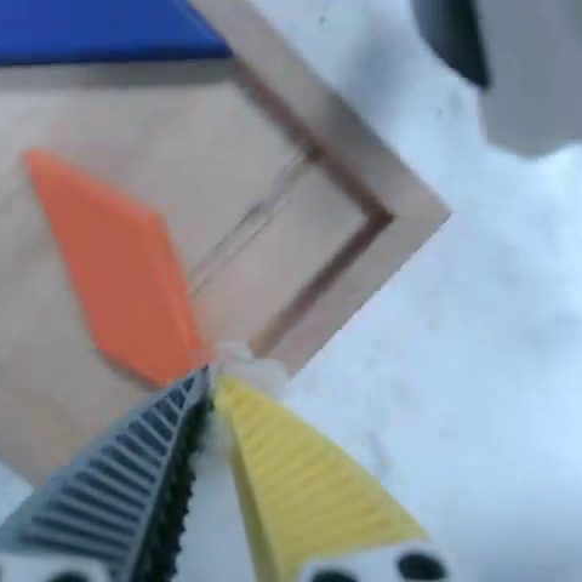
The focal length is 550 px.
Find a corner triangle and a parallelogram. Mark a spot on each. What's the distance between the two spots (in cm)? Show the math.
Corner triangle: pixel (75, 32), depth ~ 12.4 cm
Parallelogram: pixel (110, 274), depth ~ 12.8 cm
Offset in the image plane ~ 5.5 cm
Depth offset = 12.8 - 12.4 = 0.4 cm
Distance = sqrt(offset in the image plane**2 + depth offset**2) = sqrt(5.5**2 + 0.4**2) = 5.5 cm
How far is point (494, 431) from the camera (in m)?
0.15
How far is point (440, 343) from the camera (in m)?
0.14
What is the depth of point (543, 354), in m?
0.14
